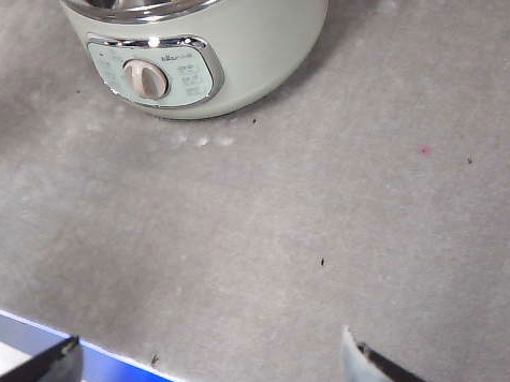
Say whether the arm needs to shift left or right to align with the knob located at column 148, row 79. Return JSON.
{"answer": "left"}
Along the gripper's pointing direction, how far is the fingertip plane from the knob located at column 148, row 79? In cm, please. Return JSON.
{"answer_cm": 32.4}
